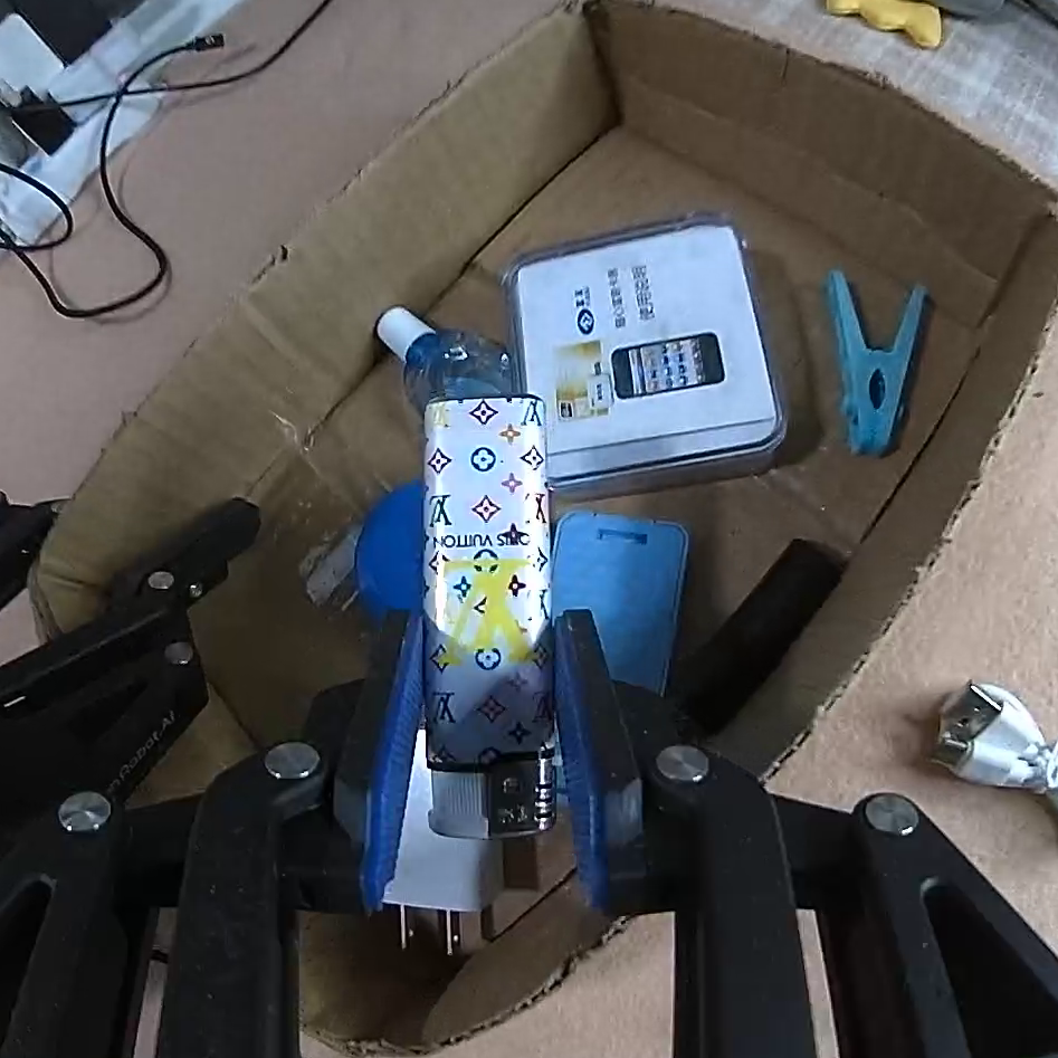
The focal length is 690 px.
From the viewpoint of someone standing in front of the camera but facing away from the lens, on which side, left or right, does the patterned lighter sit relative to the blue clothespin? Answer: left
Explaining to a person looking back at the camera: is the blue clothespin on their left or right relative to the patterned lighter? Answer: left
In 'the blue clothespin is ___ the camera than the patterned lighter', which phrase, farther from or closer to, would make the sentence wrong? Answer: closer to
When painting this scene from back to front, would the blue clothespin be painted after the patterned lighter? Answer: no
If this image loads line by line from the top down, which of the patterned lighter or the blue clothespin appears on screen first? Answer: the blue clothespin
